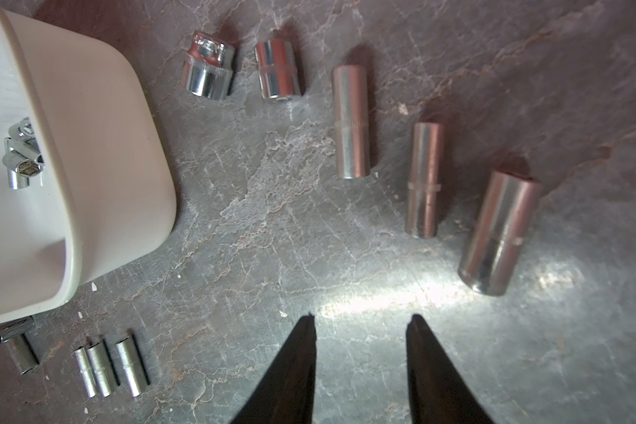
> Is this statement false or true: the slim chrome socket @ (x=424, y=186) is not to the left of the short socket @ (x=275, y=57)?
true
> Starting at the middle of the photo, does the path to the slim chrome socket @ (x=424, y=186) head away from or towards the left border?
away from
